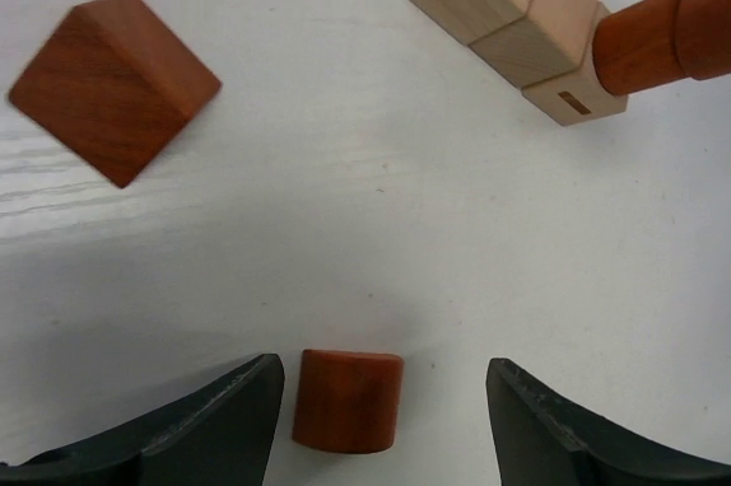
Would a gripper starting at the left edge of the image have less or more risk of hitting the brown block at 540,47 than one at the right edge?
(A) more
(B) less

B

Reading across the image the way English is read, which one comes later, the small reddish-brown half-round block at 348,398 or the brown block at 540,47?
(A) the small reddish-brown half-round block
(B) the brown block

B

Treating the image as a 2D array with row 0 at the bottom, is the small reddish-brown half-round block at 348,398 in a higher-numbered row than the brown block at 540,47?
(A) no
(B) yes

A

